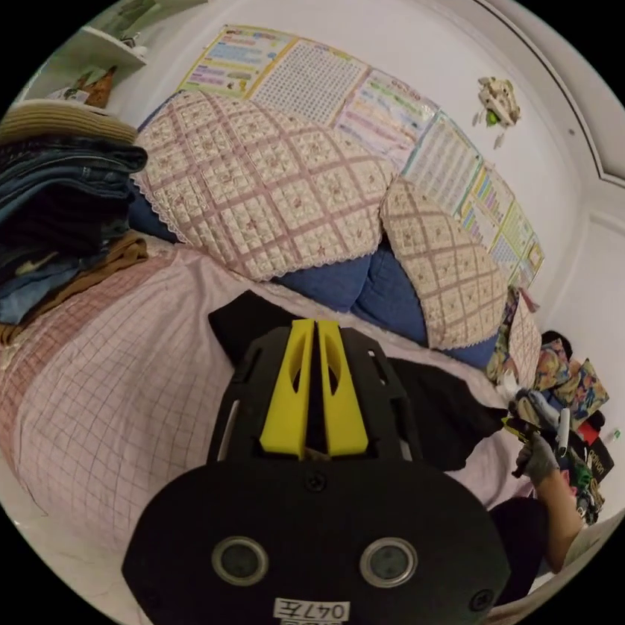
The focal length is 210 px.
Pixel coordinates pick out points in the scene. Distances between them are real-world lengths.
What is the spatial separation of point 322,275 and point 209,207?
24.32 inches

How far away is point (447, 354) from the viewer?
137.8cm

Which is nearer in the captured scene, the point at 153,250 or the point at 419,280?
the point at 153,250

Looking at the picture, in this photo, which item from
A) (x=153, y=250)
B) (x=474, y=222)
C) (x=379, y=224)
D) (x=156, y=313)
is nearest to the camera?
(x=156, y=313)

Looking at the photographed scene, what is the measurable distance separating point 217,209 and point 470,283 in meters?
1.65

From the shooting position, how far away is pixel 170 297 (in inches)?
21.49

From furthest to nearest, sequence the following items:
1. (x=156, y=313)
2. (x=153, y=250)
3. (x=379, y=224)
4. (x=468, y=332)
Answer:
(x=468, y=332)
(x=379, y=224)
(x=153, y=250)
(x=156, y=313)

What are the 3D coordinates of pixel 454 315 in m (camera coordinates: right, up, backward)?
(0.965, -0.015, -1.228)

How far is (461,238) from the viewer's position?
1205 millimetres

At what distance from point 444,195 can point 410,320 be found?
4.694ft

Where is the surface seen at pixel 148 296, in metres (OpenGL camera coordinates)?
(-0.473, 0.050, -0.497)

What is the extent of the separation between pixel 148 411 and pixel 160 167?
106.3cm

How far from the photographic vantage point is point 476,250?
1.26 m

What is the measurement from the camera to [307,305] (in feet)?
3.31

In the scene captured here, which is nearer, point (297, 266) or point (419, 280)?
point (297, 266)

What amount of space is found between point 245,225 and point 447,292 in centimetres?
125.3

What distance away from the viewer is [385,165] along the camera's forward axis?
1076mm

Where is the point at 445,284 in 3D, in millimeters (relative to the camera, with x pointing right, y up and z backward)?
(862, 189, -1191)

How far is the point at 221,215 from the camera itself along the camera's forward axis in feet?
2.69

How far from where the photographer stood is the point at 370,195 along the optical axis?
103.4cm

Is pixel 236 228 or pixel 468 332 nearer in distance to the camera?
pixel 236 228

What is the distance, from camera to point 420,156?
143.7cm

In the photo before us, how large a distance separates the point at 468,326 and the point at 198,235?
176.7 centimetres
